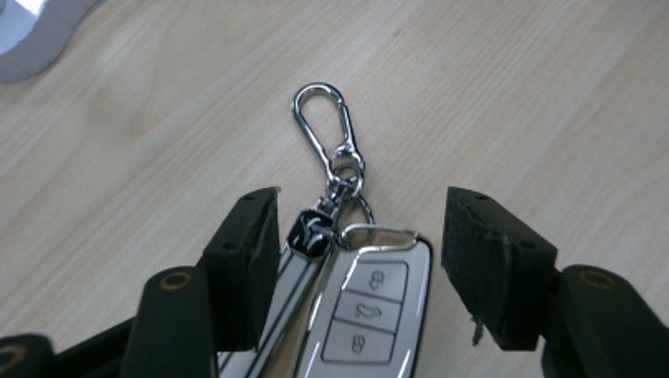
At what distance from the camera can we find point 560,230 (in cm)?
14.1

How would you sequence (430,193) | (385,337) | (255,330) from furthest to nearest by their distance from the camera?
(430,193) → (385,337) → (255,330)

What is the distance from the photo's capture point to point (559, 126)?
149 millimetres

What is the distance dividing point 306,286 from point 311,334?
1.6cm

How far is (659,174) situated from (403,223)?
0.350 ft

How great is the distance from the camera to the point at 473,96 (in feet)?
0.50

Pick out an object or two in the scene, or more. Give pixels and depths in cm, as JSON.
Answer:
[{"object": "key", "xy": [359, 319], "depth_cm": 12.0}]

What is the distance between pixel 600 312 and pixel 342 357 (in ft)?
0.27

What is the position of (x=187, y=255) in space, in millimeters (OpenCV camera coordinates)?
(-58, 26, 141)

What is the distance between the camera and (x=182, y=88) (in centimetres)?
15.4

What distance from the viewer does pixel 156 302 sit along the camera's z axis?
6.1cm

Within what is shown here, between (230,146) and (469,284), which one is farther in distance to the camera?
(230,146)

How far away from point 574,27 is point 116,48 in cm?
20.4

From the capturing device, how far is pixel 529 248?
2.74 inches

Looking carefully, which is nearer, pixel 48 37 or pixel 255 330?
pixel 255 330

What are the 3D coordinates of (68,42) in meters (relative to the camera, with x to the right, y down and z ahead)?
(-0.119, -0.066, 0.159)

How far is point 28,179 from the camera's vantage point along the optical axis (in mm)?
147

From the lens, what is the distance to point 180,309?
60mm
